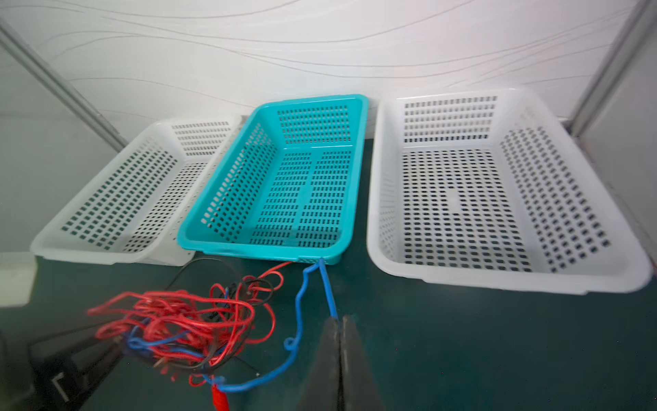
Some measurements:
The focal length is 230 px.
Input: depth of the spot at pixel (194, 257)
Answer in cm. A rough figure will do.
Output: 44
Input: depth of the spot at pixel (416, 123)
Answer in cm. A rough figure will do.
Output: 47
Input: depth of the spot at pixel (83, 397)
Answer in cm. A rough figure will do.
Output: 20
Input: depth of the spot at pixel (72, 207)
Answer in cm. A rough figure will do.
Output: 43
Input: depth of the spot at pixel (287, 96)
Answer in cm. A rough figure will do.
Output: 53
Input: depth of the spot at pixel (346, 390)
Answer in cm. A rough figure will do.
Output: 6
